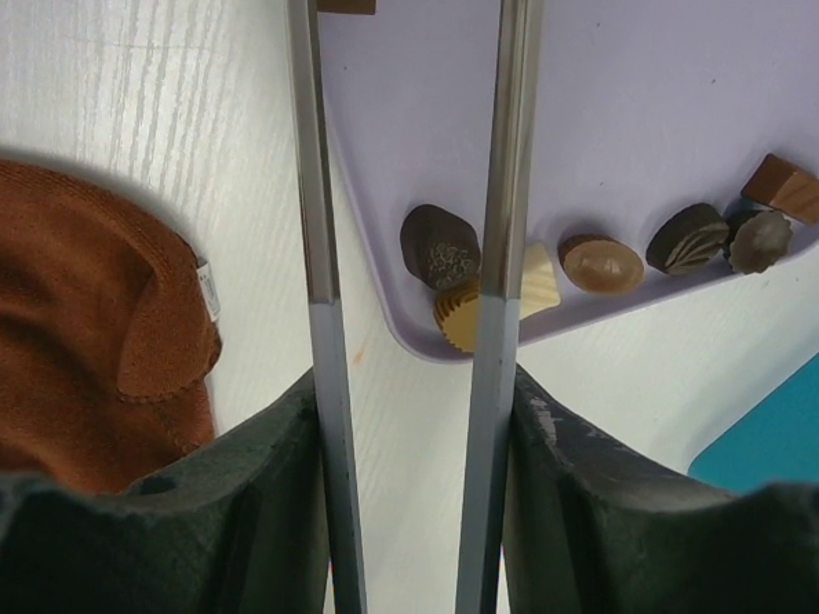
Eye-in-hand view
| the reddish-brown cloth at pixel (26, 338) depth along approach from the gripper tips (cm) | 4.3 |
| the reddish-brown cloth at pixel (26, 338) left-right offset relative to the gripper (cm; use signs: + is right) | -14.4 |
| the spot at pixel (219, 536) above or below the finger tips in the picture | below |
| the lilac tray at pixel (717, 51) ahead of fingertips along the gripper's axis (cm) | 13.3 |
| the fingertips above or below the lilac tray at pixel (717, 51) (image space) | below |
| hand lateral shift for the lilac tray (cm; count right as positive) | +11.6 |
